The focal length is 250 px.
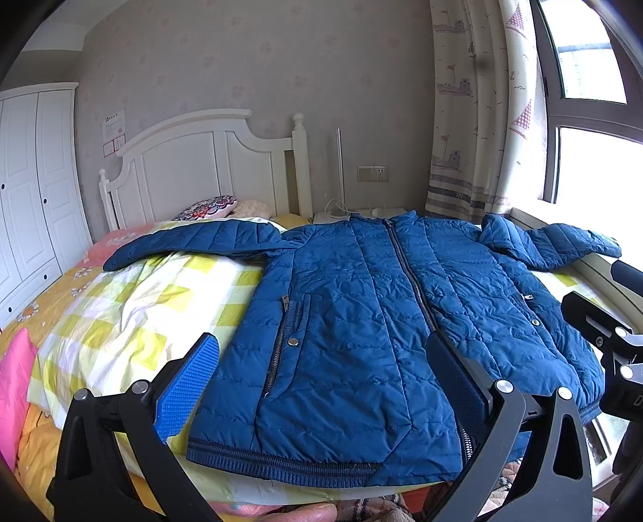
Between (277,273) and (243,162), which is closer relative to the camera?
(277,273)

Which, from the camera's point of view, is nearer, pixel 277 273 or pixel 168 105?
pixel 277 273

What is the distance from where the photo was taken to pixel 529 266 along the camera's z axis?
16.96 inches

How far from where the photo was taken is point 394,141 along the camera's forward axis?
1.211m

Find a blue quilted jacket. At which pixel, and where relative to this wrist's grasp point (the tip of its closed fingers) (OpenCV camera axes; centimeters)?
[361,313], offset (5.2, 2.8, 20.0)

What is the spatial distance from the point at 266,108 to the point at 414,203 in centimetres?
100.9

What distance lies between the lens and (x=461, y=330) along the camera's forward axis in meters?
0.274

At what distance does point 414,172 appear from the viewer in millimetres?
1288

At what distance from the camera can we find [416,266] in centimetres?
44.0

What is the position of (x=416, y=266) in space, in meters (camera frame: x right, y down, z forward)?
(0.173, 0.000, 0.439)

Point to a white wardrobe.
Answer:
(31,192)

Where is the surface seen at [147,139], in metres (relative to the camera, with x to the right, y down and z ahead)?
(-1.107, -0.801, 1.128)

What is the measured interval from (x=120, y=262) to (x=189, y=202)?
40.21 inches

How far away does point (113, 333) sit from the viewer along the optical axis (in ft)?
0.904

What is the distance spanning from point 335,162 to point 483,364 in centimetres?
126.4

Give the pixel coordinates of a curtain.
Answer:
(474, 120)

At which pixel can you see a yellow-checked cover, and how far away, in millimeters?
[133,313], 313 millimeters

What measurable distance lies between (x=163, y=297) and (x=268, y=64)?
4.428ft

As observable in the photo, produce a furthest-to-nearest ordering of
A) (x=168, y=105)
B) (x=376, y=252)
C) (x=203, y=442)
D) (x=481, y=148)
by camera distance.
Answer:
(x=168, y=105) → (x=481, y=148) → (x=376, y=252) → (x=203, y=442)

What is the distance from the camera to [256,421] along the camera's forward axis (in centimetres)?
19.5

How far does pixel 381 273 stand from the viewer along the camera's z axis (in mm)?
423

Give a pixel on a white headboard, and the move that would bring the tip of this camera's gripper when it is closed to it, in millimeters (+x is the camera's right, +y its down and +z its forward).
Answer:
[200, 169], offset (-715, -604, 1119)
